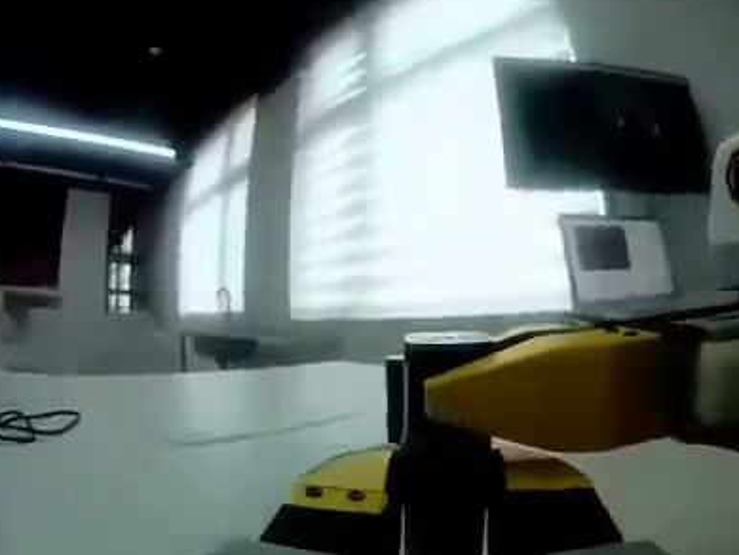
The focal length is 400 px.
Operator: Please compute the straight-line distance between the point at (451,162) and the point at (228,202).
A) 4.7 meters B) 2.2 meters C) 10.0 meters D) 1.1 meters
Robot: B
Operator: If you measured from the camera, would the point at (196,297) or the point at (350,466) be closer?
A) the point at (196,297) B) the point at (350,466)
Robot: B
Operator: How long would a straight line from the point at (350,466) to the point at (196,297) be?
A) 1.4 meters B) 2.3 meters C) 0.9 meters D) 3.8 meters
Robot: D
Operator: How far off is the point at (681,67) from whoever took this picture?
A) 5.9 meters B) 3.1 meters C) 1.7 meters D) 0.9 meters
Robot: D
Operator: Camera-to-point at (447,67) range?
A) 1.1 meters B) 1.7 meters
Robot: B
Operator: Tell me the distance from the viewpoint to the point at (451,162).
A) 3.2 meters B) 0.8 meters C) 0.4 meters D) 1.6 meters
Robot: D
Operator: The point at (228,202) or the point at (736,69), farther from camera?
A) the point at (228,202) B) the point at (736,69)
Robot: A
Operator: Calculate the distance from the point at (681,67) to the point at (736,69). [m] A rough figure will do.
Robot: 0.2 meters
